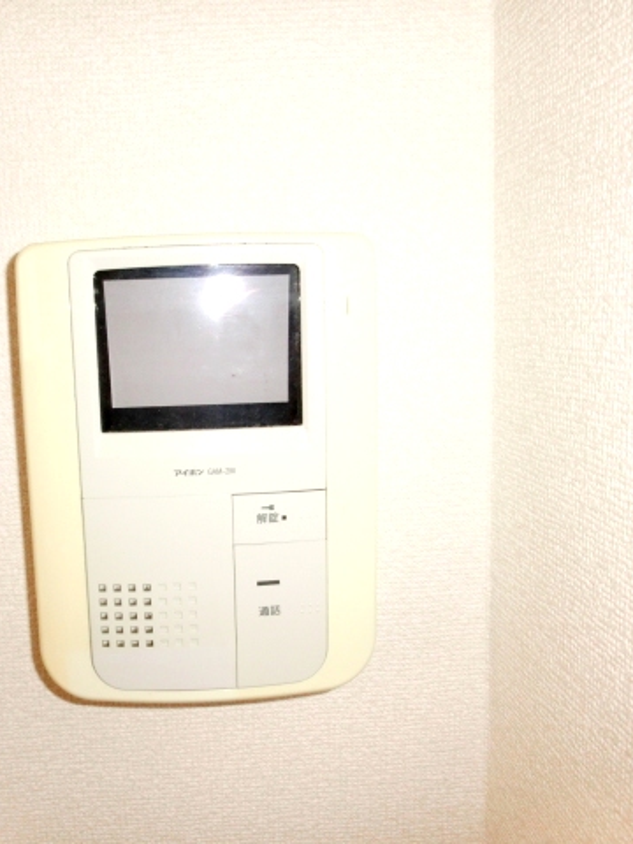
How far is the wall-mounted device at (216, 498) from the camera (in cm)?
37.6
